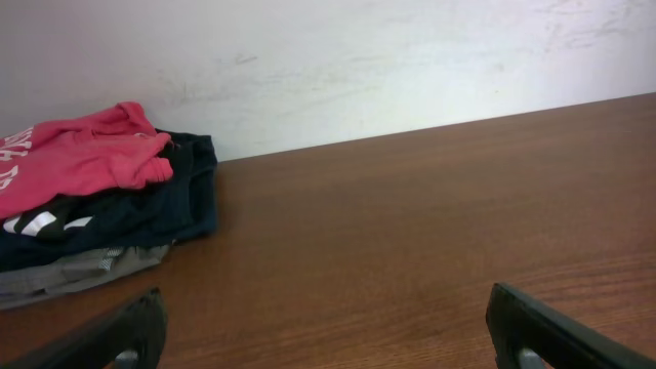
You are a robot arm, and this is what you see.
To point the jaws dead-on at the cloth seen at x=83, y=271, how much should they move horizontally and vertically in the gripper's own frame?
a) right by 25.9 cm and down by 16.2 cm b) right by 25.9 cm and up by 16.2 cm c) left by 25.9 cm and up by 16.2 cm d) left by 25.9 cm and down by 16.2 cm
d
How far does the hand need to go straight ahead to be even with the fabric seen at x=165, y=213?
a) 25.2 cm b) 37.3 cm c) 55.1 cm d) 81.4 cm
a
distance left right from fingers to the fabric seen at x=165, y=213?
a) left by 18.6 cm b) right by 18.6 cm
a
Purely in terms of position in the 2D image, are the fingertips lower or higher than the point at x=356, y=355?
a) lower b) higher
b
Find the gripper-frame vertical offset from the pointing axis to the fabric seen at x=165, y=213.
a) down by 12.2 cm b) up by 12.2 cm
a
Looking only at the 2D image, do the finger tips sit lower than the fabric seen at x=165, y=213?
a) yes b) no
a
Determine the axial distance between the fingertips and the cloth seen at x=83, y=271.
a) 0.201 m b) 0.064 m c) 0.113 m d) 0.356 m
a
